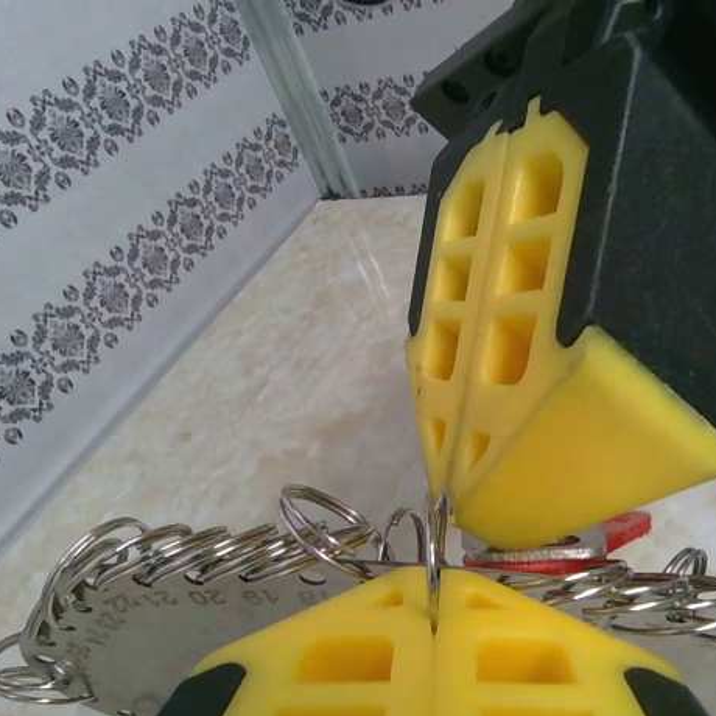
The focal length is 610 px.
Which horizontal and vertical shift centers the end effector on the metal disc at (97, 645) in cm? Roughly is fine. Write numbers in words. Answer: Left six centimetres, then down two centimetres.
